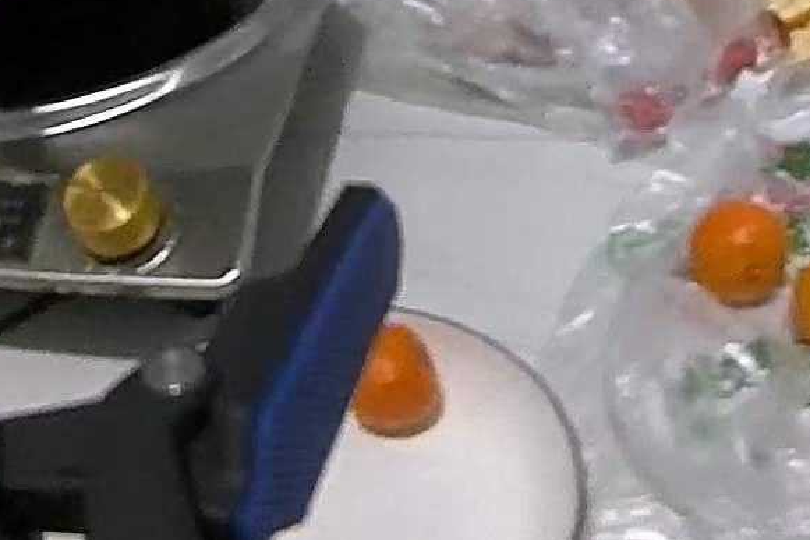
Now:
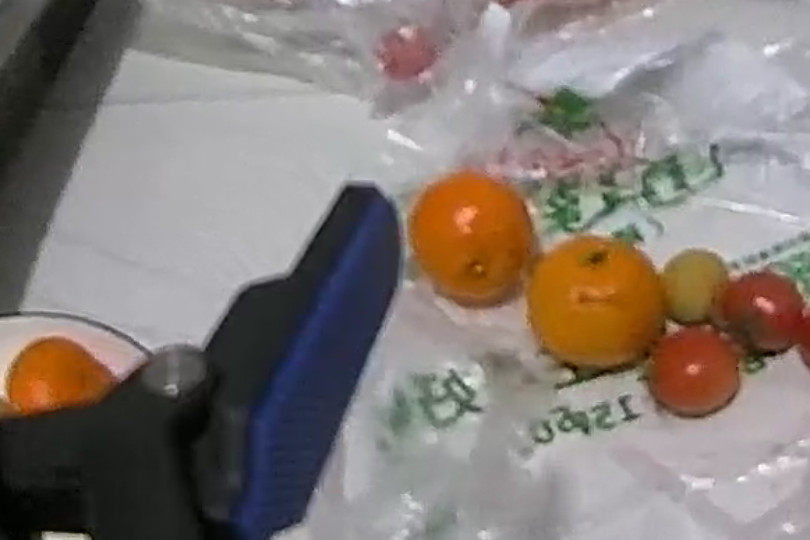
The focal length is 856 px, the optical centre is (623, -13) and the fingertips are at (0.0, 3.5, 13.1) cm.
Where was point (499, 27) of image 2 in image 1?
[753, 89]
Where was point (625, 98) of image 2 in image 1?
out of view
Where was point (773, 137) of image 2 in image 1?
out of view
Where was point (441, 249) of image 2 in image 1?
[720, 258]
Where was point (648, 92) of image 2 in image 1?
out of view
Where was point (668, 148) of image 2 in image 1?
out of view
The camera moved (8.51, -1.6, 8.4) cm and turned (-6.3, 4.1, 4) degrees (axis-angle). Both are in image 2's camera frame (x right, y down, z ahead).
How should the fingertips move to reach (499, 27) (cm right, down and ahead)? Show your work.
In image 1: (753, 89)
Lens distortion: small
With the camera's turn undone = (753, 89) rotated by (6.3, -4.1, -4) degrees = (694, -13)
Shift in x = 694 − 499 = 195 px
Pixels from centre = 694 − 623 = 71 px
Depth = (focal length × move right − pixels from centre × move ahead) / shift = (856 × 8.51 − 71 × 8.4) / 195 = (7284.56 − 596.4) / 195 = 6688.16 / 195 = 34.3 cm
Right of the camera = (x − centre x) × depth / focal length = (499 − 623) × 34.3 / 856 = -5.0 cm
Down from the camera = (y − centre y) × depth / focal length = (27 − (-13)) × 34.3 / 856 = 1.6 cm
From the fingertips = (right, down, depth) − fingertips = (-5.0, 1.6, 34.3) − (0.0, 3.5, 13.1) = (-5.0, -1.9, 21.2) cm
Would the fingertips close on that exact spot? no
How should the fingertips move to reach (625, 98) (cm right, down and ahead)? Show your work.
In image 1: out of view, so can't triangulate
Estimated depth ≈ 34.5 cm
Right of the camera = (x − centre x) × depth / focal length = (625 − 623) × 34.5 / 856 = 0.1 cm
Down from the camera = (y − centre y) × depth / focal length = (98 − (-13)) × 34.5 / 856 = 4.5 cm
From the fingertips = (right, down, depth) − fingertips = (0.1, 4.5, 34.5) − (0.0, 3.5, 13.1) = (0.1, 1.0, 21.4) cm
Would the fingertips close on that exact spot? no
